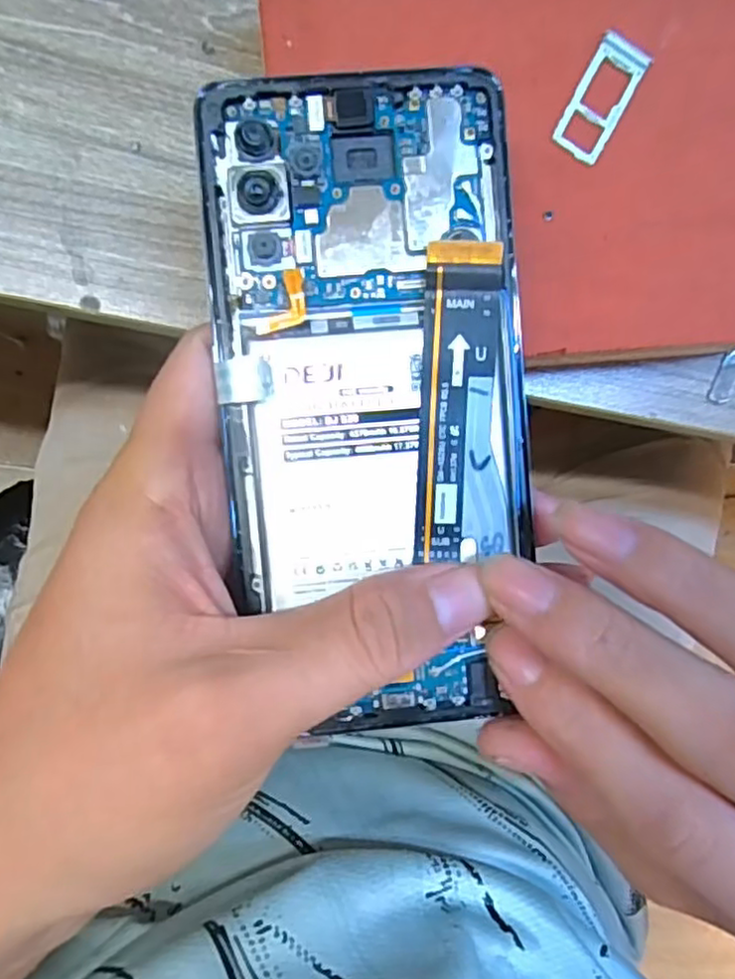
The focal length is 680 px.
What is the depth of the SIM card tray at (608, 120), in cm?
19.3
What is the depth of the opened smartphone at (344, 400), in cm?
16.6
